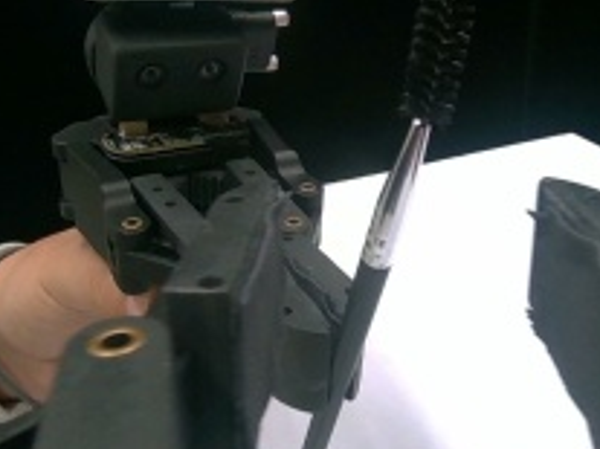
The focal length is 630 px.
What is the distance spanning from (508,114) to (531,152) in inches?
29.92

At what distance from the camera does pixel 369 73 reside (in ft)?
3.905

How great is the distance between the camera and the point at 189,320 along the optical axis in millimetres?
73

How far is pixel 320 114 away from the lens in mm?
1204

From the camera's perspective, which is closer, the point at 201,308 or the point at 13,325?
the point at 201,308

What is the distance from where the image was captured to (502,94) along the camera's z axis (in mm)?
1269

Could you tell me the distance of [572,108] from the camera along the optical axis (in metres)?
1.320

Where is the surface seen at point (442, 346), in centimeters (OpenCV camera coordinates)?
(8.1, 6.8, 35.4)

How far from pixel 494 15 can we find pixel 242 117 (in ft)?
3.644

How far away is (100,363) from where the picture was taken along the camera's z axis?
69mm

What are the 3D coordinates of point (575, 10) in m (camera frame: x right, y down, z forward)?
(0.566, -0.441, 1.226)

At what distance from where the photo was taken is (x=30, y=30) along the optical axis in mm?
1046

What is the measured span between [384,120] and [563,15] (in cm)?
43.1

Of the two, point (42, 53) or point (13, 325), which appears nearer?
point (13, 325)

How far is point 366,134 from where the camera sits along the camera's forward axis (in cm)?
124.4

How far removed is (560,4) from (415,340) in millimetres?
1098

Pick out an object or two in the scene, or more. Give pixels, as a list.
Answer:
- brush (375, 233)
